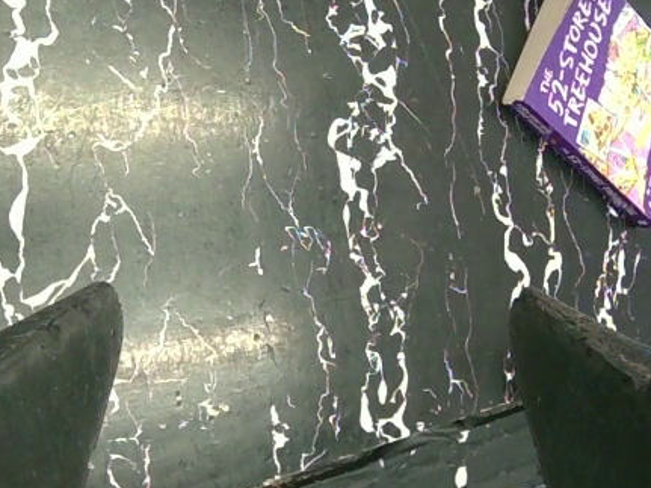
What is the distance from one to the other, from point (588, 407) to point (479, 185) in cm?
38.6

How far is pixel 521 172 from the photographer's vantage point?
0.503m

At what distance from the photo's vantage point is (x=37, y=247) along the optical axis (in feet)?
1.056

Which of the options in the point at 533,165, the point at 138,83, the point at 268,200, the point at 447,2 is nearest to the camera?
the point at 138,83

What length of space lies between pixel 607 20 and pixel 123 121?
38.9 cm

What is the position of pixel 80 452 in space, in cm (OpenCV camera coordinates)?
(-4.7, 4.0, 12.7)

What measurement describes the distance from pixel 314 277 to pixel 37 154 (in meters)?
0.174

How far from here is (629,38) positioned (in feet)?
1.723

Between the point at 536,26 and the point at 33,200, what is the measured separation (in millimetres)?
387

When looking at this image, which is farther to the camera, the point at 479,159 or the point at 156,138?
the point at 479,159

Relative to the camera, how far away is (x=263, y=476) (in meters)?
0.392

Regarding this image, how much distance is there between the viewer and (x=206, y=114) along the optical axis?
367 millimetres

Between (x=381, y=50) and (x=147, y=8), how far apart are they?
157 millimetres

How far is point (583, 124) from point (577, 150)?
0.068 ft

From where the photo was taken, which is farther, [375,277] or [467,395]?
[467,395]

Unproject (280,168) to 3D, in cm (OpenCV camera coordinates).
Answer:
(-2.7, -4.6, 39.2)

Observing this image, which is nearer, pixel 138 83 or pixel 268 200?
pixel 138 83

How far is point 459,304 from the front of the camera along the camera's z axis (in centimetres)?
47.1

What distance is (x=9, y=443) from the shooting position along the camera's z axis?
0.320 feet

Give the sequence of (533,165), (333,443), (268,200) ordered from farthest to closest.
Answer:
(533,165), (333,443), (268,200)

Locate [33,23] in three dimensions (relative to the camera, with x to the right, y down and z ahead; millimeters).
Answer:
(-145, -110, 318)

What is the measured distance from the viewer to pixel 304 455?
0.406m

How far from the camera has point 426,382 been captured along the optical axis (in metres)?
0.456
